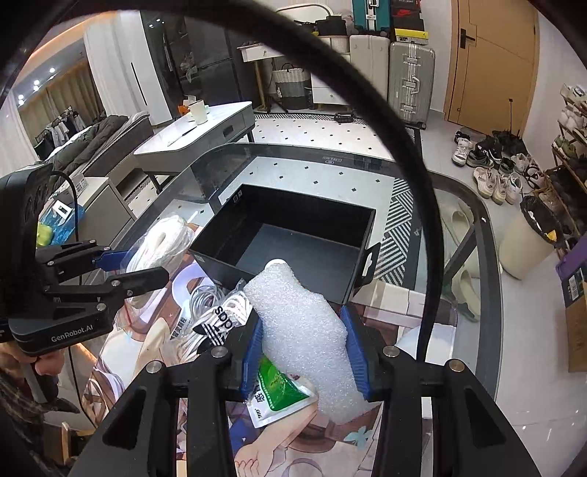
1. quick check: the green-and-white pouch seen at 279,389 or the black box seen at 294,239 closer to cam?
The green-and-white pouch, I think.
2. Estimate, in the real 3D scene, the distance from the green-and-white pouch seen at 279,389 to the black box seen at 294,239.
My estimate is 19.5 cm.
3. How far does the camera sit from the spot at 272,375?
19.3 cm from the camera.
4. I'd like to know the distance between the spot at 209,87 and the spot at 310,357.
My estimate is 264.3 cm.
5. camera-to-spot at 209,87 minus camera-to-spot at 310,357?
It's 163.8 cm deeper.
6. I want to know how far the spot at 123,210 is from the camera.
Roughly 60.4 cm from the viewpoint.
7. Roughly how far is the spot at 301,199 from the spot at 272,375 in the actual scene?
19.8 cm or so.
